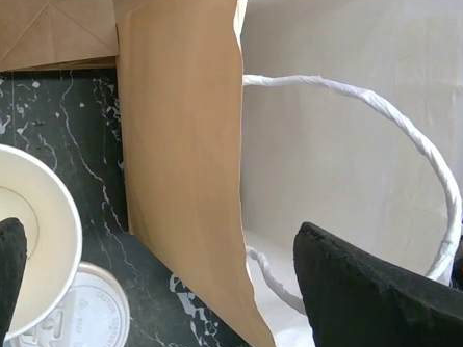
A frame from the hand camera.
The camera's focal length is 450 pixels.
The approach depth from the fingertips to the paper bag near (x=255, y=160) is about 20 cm.
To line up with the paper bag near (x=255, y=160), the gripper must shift right.
